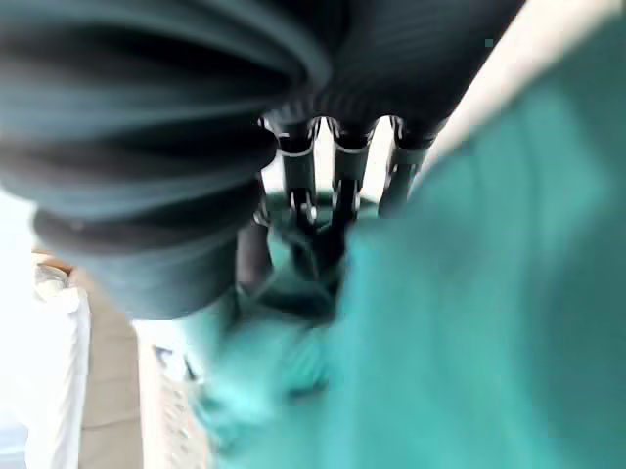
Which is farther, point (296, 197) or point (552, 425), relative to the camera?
point (296, 197)

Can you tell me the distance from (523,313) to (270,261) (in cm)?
9.3

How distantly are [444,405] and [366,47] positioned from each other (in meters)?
0.090

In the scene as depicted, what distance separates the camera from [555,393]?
0.084 metres

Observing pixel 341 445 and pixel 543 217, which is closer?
pixel 341 445

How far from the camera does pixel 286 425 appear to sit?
73mm

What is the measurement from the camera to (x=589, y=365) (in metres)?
0.089

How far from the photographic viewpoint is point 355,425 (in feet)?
0.243

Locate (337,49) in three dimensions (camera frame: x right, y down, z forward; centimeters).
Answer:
(0.7, -4.2, 6.2)

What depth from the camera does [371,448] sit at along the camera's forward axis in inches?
2.81

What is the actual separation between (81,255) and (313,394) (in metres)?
0.057

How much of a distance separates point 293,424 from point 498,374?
61 mm

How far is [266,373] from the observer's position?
7.3 cm

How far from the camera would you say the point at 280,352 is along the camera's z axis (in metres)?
0.075

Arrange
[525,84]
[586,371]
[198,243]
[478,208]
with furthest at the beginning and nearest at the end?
[525,84], [478,208], [586,371], [198,243]

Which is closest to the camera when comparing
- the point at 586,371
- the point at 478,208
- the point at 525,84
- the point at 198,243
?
the point at 198,243

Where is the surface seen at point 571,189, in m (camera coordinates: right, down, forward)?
(0.118, -0.025, 0.129)

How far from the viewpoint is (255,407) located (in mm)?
75

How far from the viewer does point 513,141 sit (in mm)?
143

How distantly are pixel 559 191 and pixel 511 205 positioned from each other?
0.028 meters

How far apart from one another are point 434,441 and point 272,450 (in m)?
0.041

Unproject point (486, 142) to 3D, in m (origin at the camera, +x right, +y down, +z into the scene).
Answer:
(0.088, -0.050, 0.143)

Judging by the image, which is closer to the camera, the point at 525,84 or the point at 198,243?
the point at 198,243
